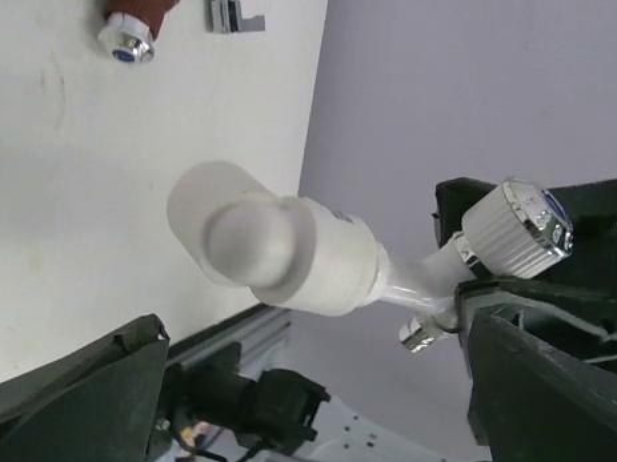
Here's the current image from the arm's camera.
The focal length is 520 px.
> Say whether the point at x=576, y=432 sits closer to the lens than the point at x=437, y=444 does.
yes
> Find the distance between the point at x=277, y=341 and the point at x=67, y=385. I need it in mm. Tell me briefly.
Around 788 millimetres.
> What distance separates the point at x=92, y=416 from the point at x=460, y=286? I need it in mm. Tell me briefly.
Around 142 millimetres.
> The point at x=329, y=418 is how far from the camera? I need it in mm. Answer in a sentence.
It's about 552 millimetres away.
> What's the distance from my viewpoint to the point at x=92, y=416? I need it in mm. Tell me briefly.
Approximately 100 millimetres.
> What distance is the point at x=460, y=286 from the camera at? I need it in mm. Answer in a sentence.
Its depth is about 200 millimetres.
